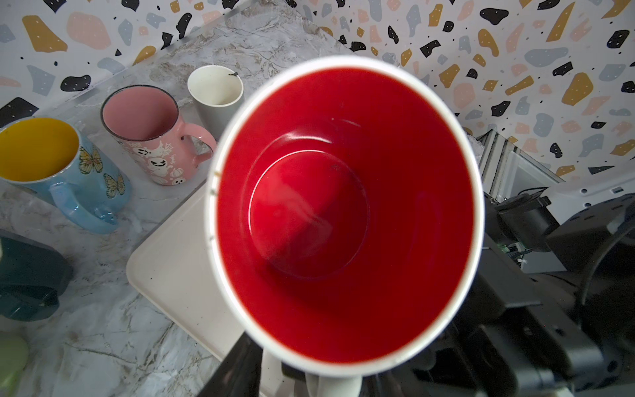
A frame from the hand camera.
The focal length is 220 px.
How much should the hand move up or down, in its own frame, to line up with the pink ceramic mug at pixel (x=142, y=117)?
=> In the end effector's frame, the vertical correction needed to align with the pink ceramic mug at pixel (x=142, y=117) is 5.3 centimeters up.
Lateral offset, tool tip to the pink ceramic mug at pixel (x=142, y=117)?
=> Best guess: 24.2 centimeters to the left.
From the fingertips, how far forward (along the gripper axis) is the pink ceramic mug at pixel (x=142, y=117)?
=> The pink ceramic mug at pixel (x=142, y=117) is 28.3 centimeters ahead.
